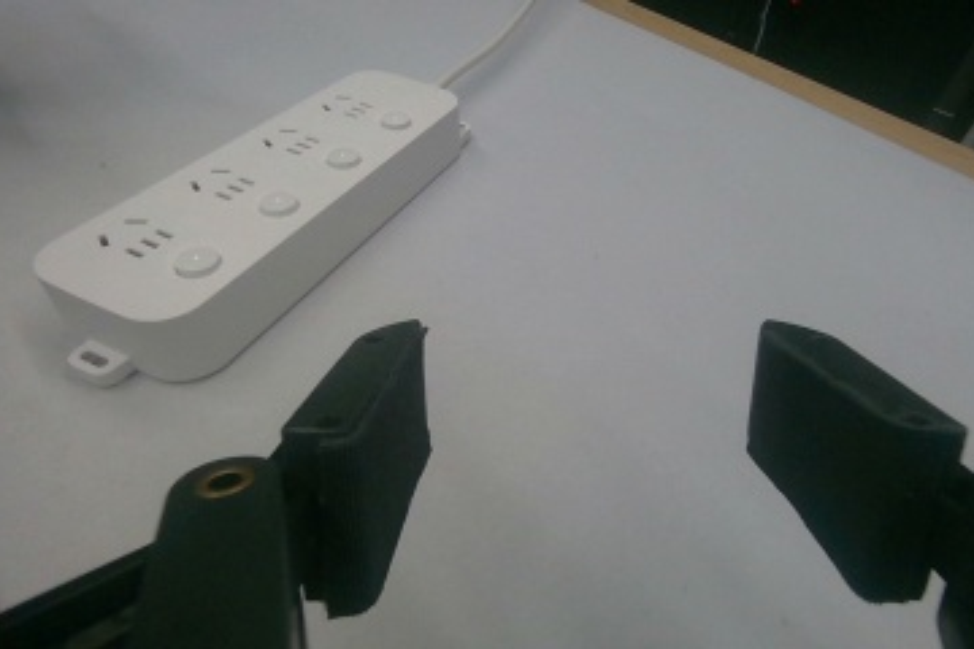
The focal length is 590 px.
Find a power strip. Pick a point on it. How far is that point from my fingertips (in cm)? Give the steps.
Where the fingertips would meet: at (570, 358), depth ≈ 11.2 cm
Power strip: at (171, 277), depth ≈ 20.3 cm
Forward = object depth - fingertip depth = 20.3 - 11.2 = 9.1 cm
Right of the fingertips ≈ -13.1 cm
Down from the fingertips ≈ -2.3 cm
Straight-line distance = √(forward² + right² + down²) = √(9.1² + (-13.1)² + (-2.3)²) = 16.1 cm
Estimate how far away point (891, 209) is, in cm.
33.9
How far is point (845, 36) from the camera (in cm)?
176.9
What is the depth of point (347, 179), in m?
0.255
